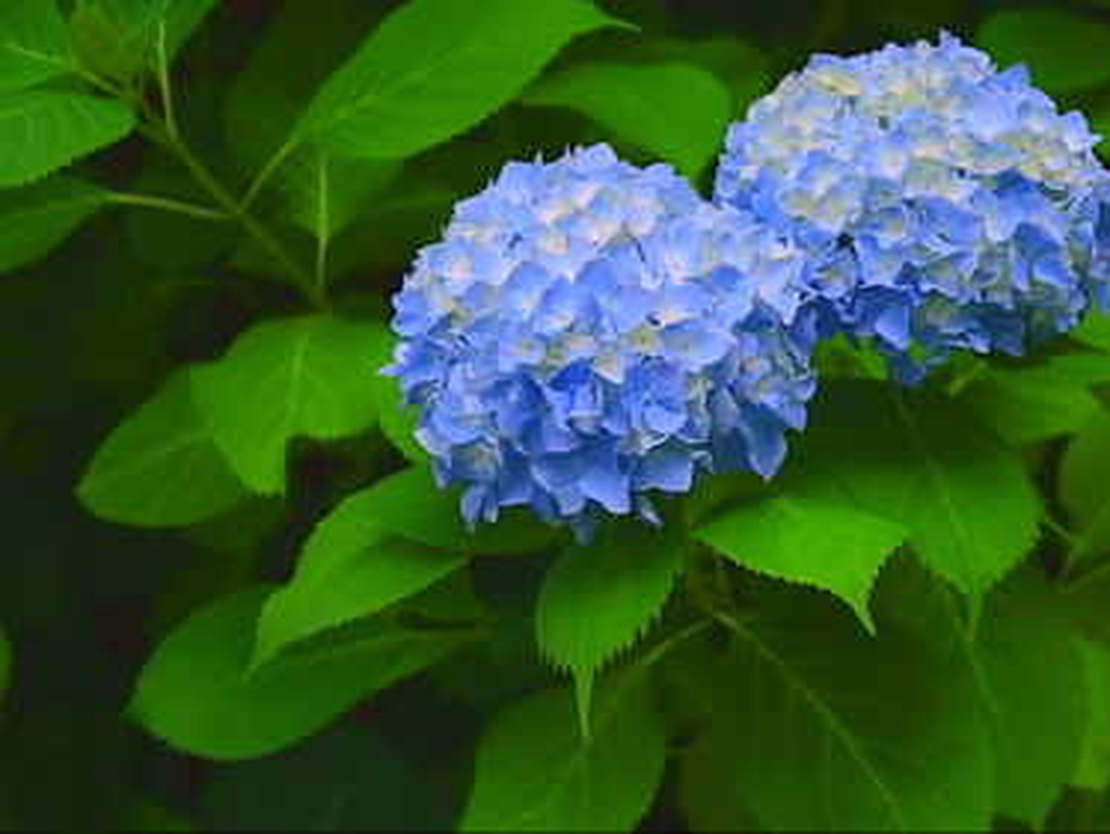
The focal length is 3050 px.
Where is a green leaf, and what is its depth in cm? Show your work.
Pixel: (268, 695)
Edge pixels: (132, 701), (455, 645)
Apparent size = √((455 - 132)² + (701 - 645)²) = 328 px
Real size ≈ 12.5 cm
Distance from the camera = focal length · real size / apparent size = 3050 · 12.5 / 328 = 116.2 cm
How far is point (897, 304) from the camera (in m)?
1.027
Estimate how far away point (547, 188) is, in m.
1.010
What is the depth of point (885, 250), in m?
1.021
